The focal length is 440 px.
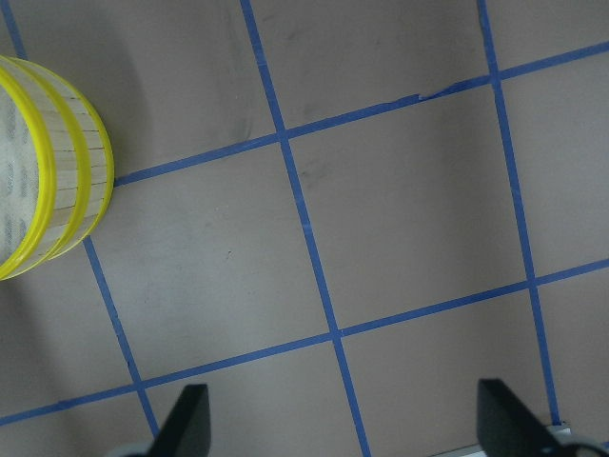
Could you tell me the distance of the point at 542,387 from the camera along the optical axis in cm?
53.6

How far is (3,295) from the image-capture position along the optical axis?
50.5cm

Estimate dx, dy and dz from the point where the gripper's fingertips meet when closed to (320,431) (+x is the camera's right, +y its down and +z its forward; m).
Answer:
(0.001, 0.194, 0.382)

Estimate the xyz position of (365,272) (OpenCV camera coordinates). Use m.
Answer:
(0.064, 0.054, 0.506)

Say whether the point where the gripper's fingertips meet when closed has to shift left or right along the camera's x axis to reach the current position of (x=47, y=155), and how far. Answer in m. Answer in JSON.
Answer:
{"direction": "left", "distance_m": 0.225}

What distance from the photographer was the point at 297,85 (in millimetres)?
467

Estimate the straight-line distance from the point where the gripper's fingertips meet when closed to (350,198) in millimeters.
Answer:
344

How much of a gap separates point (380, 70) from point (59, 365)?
0.501 metres

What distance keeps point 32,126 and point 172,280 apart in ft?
0.721

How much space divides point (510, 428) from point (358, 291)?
389 millimetres

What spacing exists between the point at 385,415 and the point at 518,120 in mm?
377

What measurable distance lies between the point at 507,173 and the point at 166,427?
0.465 metres

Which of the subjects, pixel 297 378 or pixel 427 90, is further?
pixel 297 378

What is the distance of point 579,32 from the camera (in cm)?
46.3

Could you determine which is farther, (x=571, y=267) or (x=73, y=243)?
(x=571, y=267)

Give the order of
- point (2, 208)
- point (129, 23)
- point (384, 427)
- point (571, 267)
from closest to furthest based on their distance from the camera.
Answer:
1. point (2, 208)
2. point (129, 23)
3. point (571, 267)
4. point (384, 427)

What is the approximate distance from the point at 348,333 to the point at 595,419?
332mm

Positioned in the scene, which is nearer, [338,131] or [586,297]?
[338,131]

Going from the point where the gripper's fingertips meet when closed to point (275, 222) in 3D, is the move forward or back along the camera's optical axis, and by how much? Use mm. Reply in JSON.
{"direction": "forward", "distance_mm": 334}

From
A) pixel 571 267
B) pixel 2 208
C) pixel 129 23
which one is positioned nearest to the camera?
pixel 2 208

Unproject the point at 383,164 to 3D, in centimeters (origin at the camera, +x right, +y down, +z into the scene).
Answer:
(8.1, -6.7, 48.4)

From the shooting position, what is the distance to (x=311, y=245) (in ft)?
1.638

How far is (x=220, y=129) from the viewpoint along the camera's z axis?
1.557ft

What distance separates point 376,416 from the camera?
53.9 centimetres

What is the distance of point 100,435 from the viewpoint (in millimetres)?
539

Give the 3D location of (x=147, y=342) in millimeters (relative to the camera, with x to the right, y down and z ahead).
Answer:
(-192, 138, 518)

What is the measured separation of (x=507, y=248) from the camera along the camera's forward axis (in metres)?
0.504
